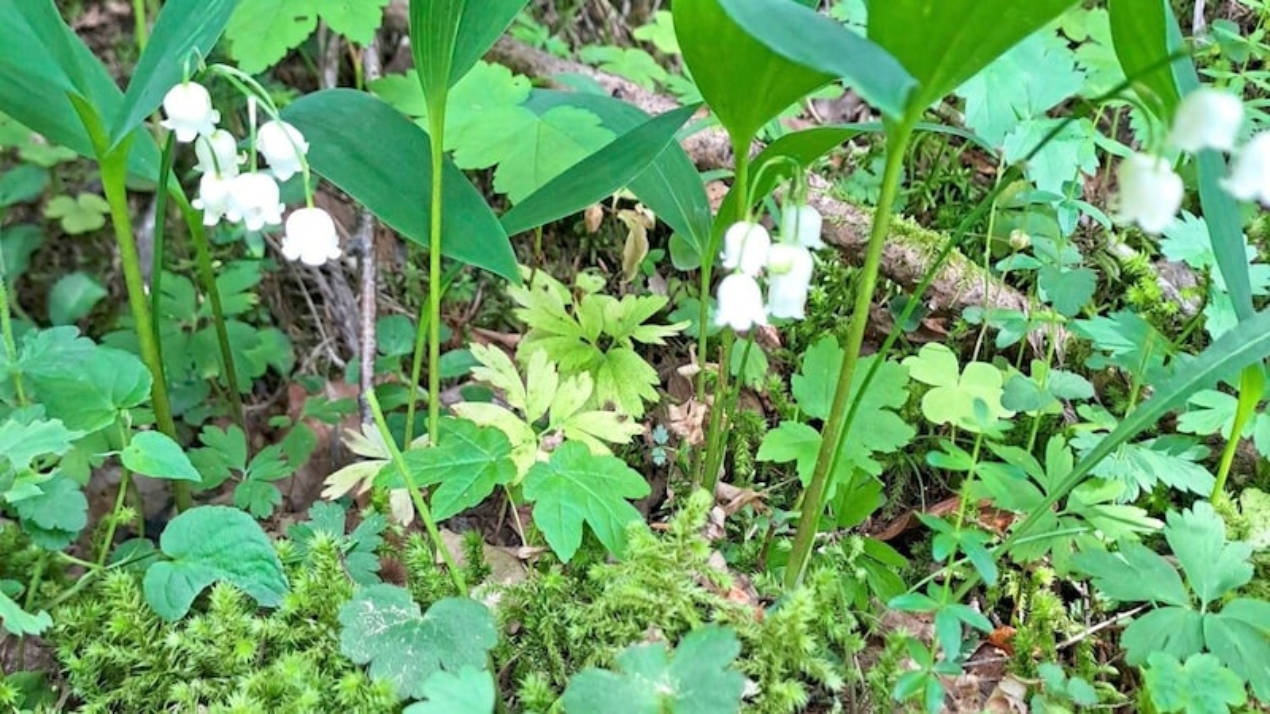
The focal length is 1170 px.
Of the broad green leaf at column 397, row 173 and the serrated green leaf at column 413, row 637, the one with the larger depth is the broad green leaf.
Of the plant stalk at column 851, row 356 and point column 343, row 124, the one with the larger depth is point column 343, row 124.
Seen from the camera, the flower cluster on arching stem at column 248, row 180 lies at a depth of 31 cm.
Point column 1015, row 481 is at a depth of 31 cm.
